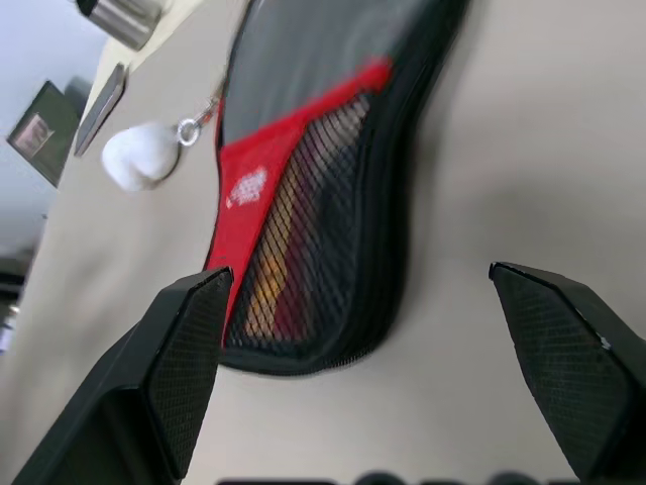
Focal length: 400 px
pixel (623, 352) distance from lens (millimetres) ... 63
pixel (277, 119) ↔ pixel (203, 315) distance (millimetres) ... 163
pixel (277, 119) vs pixel (357, 89) farther ... pixel (277, 119)
